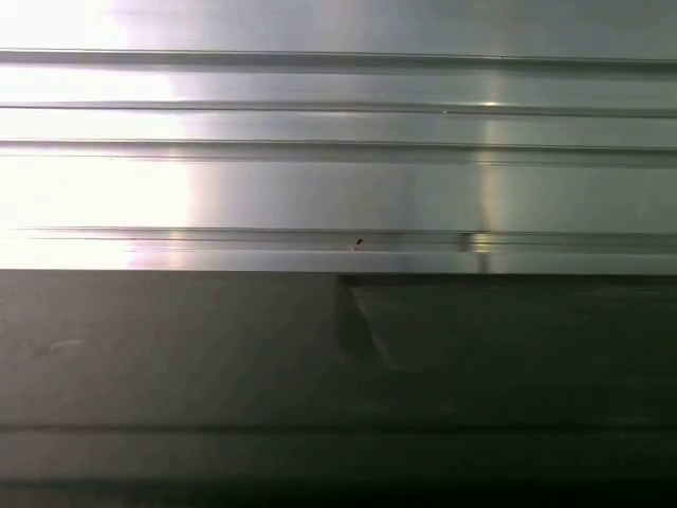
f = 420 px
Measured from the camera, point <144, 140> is 0.189 meters away.
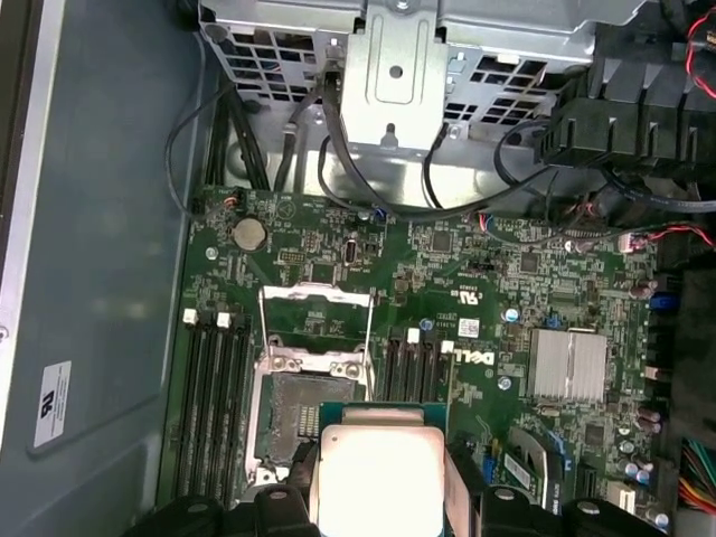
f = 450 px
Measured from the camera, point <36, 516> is 0.167 meters away.
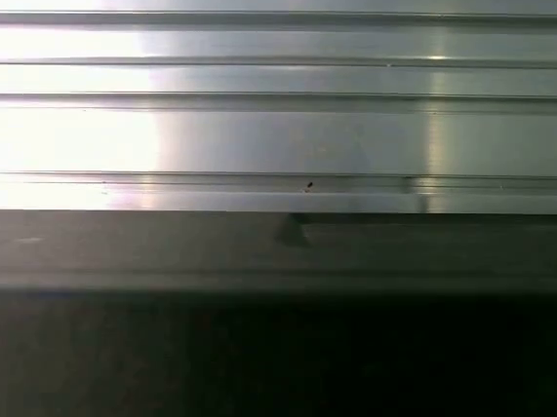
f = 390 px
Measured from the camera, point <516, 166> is 0.204 meters away.
